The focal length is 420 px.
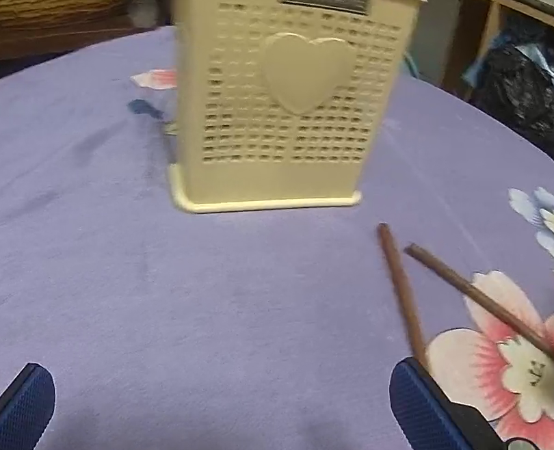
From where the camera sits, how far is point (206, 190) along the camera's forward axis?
26.0cm

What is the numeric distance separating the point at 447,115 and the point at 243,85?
1.256 ft

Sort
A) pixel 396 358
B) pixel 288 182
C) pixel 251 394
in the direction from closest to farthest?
1. pixel 251 394
2. pixel 396 358
3. pixel 288 182

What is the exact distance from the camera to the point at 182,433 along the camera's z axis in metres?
0.150

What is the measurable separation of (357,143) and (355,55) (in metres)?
0.063

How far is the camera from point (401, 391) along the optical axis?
0.107m

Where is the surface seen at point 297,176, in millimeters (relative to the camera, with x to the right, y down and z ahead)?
(14, -32, 273)

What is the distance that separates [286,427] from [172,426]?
4.8 cm

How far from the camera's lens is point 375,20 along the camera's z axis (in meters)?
0.213

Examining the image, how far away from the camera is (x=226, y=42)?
0.655ft

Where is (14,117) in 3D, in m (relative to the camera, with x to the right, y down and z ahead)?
(-0.245, -0.107, 0.333)

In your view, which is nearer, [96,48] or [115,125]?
[115,125]

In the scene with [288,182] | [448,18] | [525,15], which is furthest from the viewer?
[448,18]

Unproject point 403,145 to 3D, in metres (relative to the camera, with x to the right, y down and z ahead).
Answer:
(0.129, -0.080, 0.405)

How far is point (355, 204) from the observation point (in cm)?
30.2

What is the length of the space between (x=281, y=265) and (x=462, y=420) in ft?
0.544

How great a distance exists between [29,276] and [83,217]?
2.23 inches

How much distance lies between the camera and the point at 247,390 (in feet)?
0.565

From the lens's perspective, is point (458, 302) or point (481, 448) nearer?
point (481, 448)

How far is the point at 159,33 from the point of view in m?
0.551

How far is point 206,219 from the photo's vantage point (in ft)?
0.852

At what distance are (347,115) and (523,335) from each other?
0.178m

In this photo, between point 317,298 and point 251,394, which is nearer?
point 251,394
